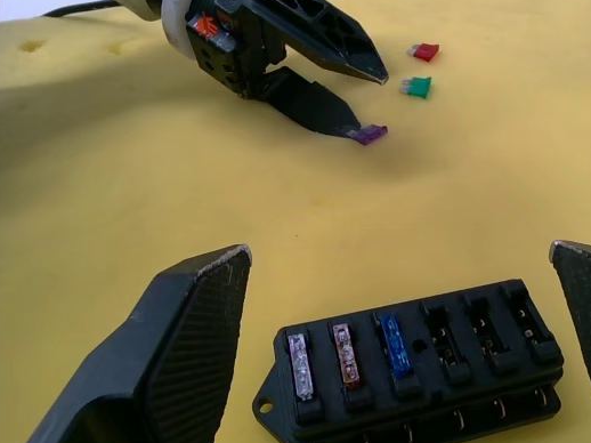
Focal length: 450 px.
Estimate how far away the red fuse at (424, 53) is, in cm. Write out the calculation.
Physical size ≈ 2.1 cm
Endpoints: (407, 53), (436, 53)
Size in the image = 436 − 407 = 29 px
Distance from the camera = focal length × physical size ÷ size in the image = 450 × 2.1 ÷ 29 = 32.6 cm
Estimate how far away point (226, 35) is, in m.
0.241
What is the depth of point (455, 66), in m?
0.317
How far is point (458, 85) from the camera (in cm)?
30.0
